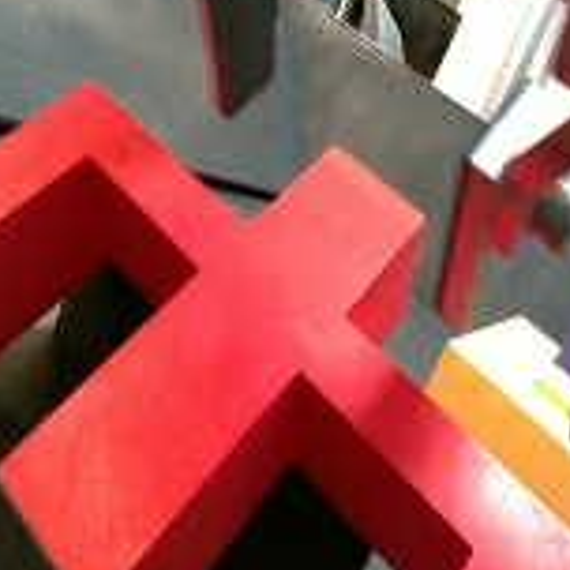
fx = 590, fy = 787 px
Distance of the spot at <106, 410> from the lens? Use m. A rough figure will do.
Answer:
0.12 m
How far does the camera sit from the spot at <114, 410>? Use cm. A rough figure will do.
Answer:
12 cm
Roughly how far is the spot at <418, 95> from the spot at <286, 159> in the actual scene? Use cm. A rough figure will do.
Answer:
14 cm
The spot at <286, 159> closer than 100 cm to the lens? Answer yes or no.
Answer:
yes
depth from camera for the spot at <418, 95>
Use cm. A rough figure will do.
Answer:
59 cm
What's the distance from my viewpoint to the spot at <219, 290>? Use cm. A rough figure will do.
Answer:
13 cm
